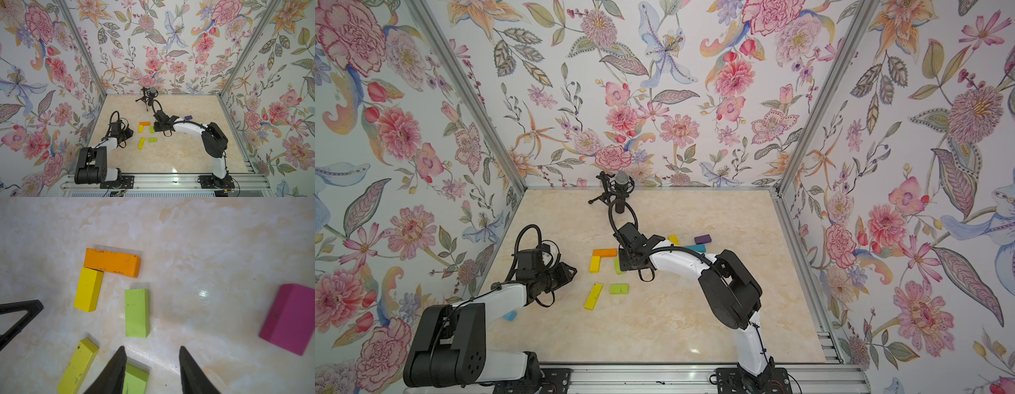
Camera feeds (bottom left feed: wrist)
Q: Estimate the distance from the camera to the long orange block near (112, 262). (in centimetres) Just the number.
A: 16
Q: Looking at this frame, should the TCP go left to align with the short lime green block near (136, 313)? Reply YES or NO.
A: YES
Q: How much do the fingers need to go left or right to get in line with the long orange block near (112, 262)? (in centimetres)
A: 6 to the left
